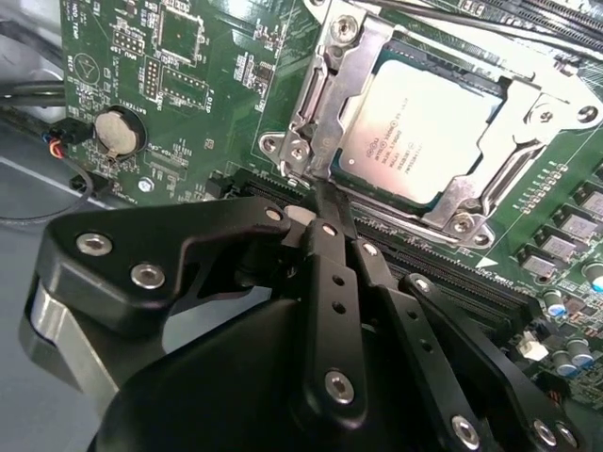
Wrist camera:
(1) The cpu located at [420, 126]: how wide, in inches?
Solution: Best guess: 1.8in.
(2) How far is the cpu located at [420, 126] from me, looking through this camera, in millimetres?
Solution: The depth is 128mm.
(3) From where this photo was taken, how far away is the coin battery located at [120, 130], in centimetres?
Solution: Around 16.2cm.
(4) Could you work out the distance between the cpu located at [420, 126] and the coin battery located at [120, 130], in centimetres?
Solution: I get 12.5cm.
